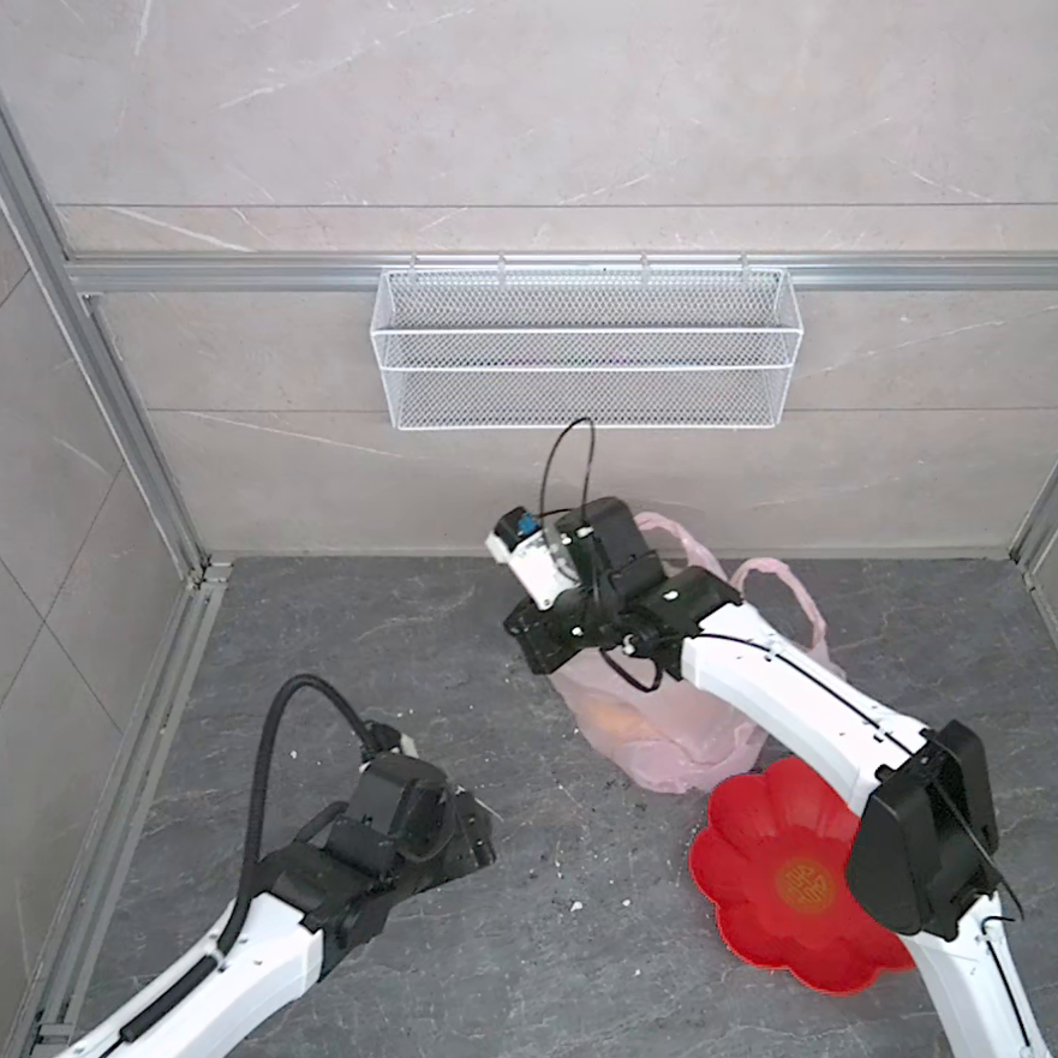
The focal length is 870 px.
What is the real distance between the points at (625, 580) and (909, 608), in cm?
61.9
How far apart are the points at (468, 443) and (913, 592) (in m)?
0.633
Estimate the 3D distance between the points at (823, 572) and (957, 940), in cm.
69.9
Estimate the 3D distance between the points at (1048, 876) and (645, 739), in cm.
45.4
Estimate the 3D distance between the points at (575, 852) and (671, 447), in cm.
52.6
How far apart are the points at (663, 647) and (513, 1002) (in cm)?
40.7
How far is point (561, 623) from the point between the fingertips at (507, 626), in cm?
12.3
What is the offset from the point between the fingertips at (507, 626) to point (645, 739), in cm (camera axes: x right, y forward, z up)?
14.9, 7.3, -12.6
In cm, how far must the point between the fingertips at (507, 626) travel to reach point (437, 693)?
21.5
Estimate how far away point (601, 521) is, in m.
0.702
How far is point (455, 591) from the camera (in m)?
1.199
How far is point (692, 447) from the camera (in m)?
1.124
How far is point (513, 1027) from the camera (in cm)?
83.3
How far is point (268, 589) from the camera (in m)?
1.199
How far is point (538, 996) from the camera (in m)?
0.854
